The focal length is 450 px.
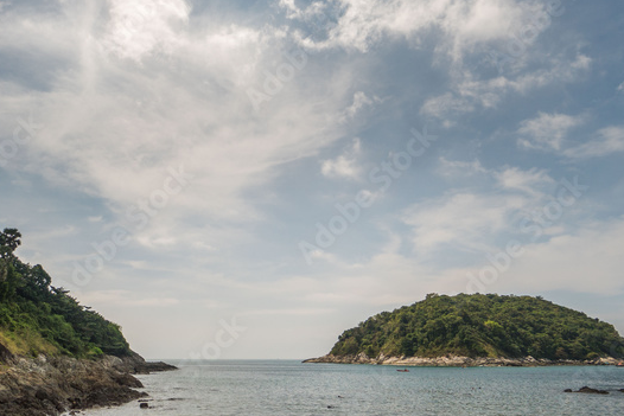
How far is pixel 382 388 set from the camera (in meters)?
65.9

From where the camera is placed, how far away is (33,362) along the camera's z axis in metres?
48.6

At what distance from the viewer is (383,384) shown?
73.7 m

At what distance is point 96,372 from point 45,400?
1242 inches

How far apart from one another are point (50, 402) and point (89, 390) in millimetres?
13196

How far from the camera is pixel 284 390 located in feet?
201

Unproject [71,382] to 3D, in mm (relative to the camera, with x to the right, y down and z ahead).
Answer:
(-27118, 19630, 45747)

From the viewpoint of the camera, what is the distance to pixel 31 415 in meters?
25.9

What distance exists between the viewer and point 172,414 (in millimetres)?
33635

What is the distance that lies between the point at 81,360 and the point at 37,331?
924 cm

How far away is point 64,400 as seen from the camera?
36.4m

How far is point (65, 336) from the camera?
68.3 metres

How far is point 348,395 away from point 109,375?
1378 inches

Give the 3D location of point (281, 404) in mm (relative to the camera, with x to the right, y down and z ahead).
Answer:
(-3381, 18935, 42463)

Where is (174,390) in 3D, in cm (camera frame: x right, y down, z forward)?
(-1897, 2484, 5762)

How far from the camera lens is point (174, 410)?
35996 millimetres
